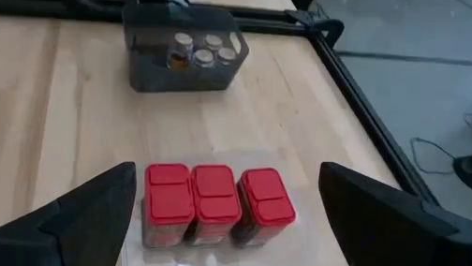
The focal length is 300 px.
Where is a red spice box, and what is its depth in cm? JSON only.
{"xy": [217, 207], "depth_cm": 30.5}
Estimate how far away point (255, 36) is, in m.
0.674
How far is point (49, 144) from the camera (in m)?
0.406
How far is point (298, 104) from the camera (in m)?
0.558
